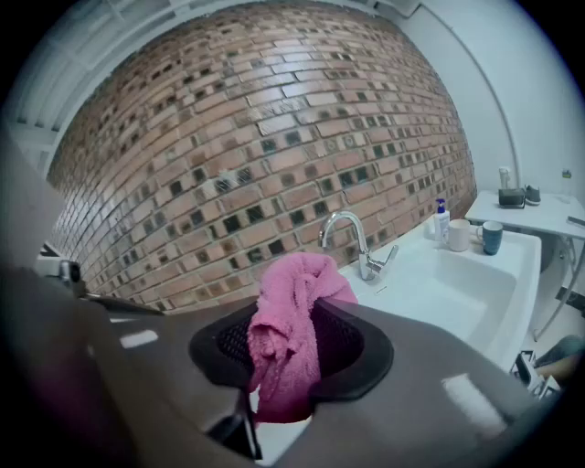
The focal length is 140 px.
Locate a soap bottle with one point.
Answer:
(441, 221)

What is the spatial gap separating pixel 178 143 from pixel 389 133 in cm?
75.9

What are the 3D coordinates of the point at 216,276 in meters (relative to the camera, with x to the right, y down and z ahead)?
(-0.258, 0.152, 0.416)

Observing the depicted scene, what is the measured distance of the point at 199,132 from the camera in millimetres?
327

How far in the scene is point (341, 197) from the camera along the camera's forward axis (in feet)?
1.404

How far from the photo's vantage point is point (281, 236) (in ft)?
1.390

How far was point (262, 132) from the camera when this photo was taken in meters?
0.358

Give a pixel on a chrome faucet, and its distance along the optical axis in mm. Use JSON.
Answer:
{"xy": [365, 264], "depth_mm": 400}

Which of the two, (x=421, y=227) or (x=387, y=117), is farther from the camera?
(x=421, y=227)

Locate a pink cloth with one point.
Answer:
[292, 329]

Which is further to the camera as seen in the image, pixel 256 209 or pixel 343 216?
pixel 256 209

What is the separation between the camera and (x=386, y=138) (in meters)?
0.410

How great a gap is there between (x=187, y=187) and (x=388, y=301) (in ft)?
2.223

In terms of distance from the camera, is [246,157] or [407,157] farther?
[407,157]

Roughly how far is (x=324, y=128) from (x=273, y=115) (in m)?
0.167

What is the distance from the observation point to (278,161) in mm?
381

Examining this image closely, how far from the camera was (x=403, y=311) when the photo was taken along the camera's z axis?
0.270m

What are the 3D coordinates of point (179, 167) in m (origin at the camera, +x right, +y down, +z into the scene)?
(-0.355, -0.200, 0.337)

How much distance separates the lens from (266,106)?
0.342 m

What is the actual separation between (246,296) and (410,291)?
0.527 metres
